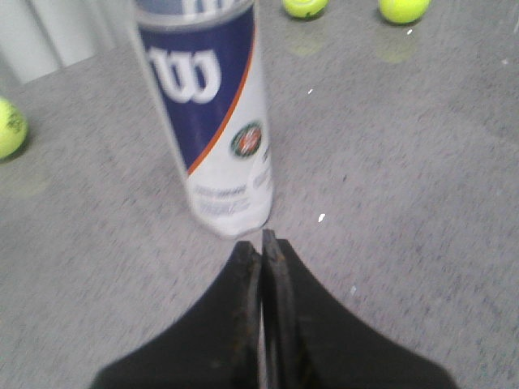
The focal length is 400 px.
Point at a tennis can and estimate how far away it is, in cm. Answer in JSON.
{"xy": [197, 46], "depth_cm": 20.0}
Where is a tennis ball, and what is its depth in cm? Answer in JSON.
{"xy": [404, 14], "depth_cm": 54.1}
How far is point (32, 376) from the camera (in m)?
0.293
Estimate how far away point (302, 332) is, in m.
0.070
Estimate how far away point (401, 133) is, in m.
0.421
